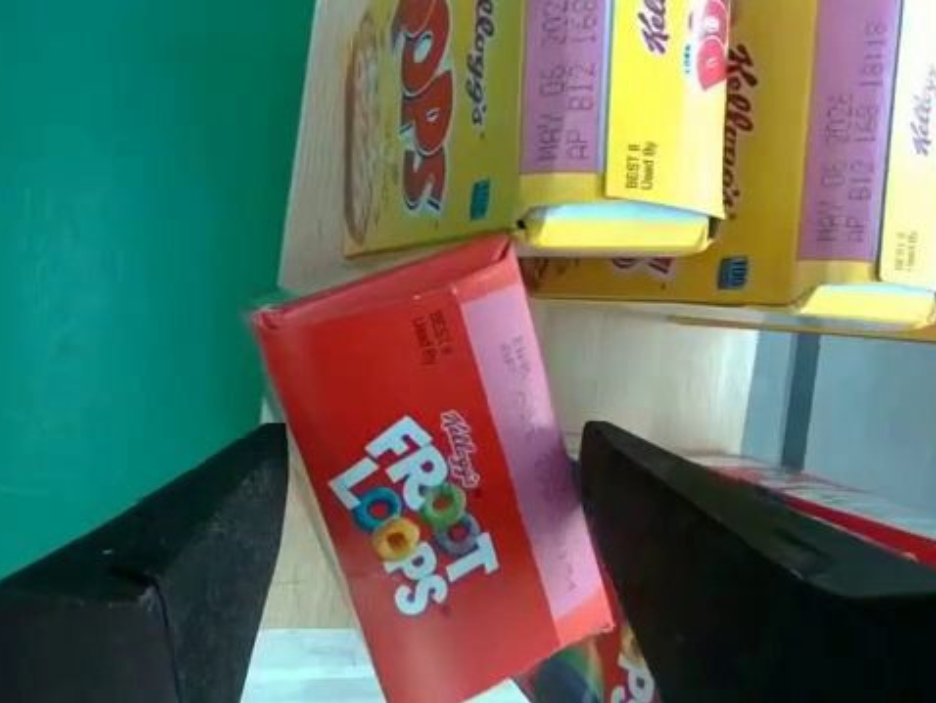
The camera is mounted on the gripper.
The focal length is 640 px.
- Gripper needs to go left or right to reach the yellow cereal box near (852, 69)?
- The yellow cereal box near (852, 69)? right.
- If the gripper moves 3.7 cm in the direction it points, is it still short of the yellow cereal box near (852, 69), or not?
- No.
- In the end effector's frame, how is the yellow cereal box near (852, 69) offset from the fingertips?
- It's 7.0 cm right, 6.3 cm up and 2.5 cm forward in the gripper's frame.
